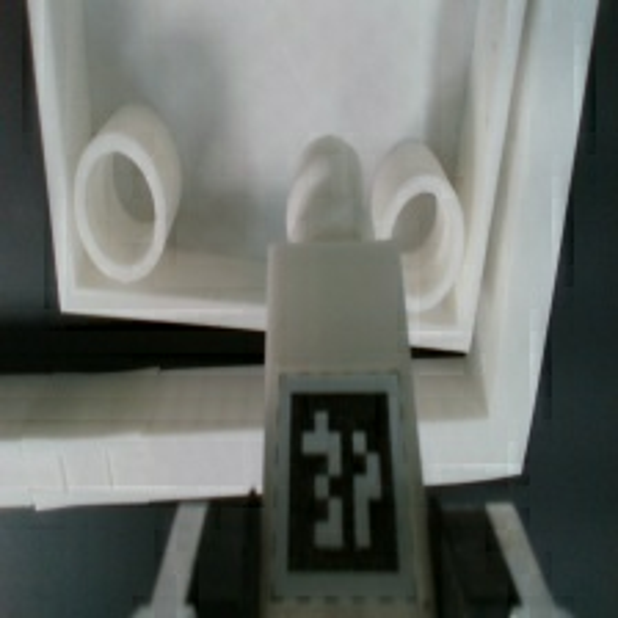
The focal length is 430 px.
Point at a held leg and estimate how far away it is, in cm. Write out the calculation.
Position in the image: (337, 387)
Endpoints: (266, 429), (415, 429)
Size in the image = 415 − 266 = 149 px
Physical size ≈ 2.9 cm
Depth = focal length × physical size / size in the image = 430 × 2.9 / 149 = 8.4 cm
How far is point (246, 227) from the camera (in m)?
0.19
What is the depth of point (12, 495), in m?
0.19
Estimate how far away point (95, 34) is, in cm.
17.0
